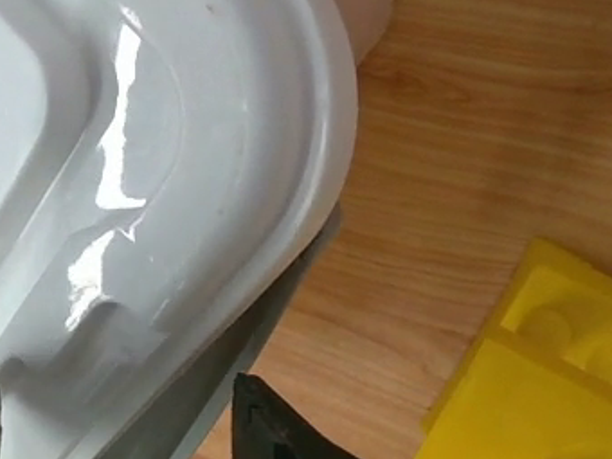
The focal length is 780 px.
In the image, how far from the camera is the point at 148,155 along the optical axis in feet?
0.406

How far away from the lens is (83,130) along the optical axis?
0.128 metres

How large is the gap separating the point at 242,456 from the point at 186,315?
0.025m

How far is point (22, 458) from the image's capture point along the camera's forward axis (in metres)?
0.143

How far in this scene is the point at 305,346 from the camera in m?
0.299

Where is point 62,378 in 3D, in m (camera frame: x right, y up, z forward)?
(-0.045, -0.028, 0.137)

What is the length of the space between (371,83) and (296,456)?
191 mm

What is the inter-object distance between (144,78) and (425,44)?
0.157 m

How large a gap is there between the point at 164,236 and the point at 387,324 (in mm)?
172

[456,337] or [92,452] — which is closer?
[92,452]

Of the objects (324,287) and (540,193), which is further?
(324,287)

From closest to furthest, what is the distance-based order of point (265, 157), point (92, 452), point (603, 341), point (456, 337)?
point (265, 157), point (92, 452), point (603, 341), point (456, 337)

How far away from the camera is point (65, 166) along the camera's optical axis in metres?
0.130

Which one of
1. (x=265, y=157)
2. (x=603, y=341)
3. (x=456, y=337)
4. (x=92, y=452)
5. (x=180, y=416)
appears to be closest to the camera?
(x=265, y=157)

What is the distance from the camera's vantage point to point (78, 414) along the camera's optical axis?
13.7 centimetres

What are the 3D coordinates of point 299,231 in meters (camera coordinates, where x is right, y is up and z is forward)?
(-0.002, 0.000, 0.123)

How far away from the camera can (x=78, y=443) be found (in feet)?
0.458

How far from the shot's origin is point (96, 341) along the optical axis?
0.433ft

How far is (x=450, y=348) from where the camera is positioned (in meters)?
0.278

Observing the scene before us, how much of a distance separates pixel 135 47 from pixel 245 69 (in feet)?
0.065

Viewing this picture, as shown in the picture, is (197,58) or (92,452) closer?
(197,58)

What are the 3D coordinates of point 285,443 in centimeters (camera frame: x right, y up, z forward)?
(-0.3, -2.8, 10.2)

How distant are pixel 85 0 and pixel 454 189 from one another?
167 mm
